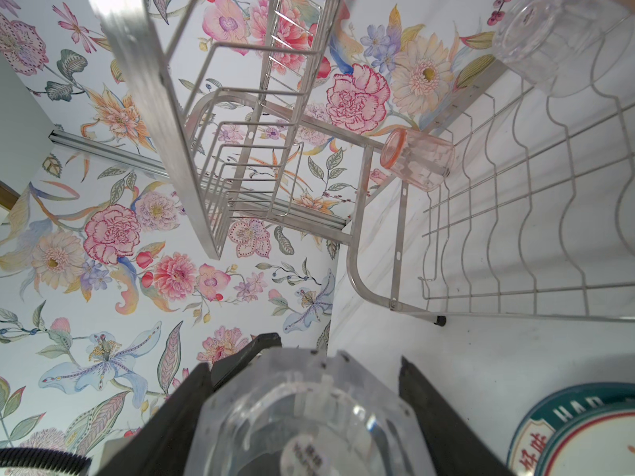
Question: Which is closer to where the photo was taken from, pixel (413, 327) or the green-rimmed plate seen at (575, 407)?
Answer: The green-rimmed plate seen at (575, 407)

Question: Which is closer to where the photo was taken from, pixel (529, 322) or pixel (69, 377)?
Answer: Pixel (529, 322)

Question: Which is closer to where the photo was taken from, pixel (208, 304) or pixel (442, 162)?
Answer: Pixel (442, 162)

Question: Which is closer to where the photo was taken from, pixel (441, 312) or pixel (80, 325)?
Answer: Pixel (441, 312)

